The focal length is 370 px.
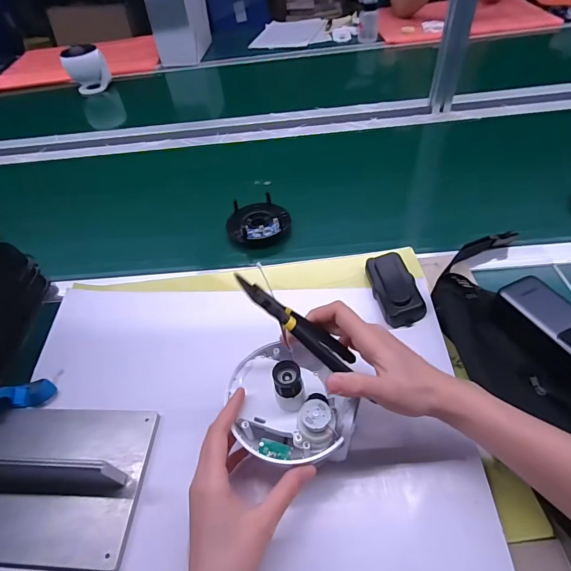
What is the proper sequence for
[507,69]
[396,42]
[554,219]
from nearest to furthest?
[554,219] < [396,42] < [507,69]

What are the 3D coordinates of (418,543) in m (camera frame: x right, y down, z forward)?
(0.112, 0.218, 0.308)

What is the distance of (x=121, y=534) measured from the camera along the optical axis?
1.061 feet

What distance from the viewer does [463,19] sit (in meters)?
0.705

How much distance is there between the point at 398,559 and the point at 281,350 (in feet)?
0.659

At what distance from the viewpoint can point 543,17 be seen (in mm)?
1181

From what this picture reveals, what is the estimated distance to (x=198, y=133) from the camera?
0.868 metres

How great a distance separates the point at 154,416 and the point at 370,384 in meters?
0.248

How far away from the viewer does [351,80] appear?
1.299 m

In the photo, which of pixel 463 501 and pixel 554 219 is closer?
pixel 463 501

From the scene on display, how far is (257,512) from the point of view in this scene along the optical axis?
0.275m

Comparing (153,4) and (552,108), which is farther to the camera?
(153,4)

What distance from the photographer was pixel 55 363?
45.2cm

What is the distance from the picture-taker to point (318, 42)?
1208 mm

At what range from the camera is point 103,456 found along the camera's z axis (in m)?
0.363

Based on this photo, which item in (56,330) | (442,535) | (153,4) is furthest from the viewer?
(153,4)

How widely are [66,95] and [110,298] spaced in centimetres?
117.7

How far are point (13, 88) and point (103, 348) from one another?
1.226 meters

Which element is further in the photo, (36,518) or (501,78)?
(501,78)

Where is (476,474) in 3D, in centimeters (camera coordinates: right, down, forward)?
(17.4, 17.3, 33.5)

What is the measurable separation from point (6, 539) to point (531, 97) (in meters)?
1.119

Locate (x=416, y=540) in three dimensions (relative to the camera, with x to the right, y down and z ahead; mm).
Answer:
(111, 217, 309)

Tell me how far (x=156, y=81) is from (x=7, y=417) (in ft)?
3.728
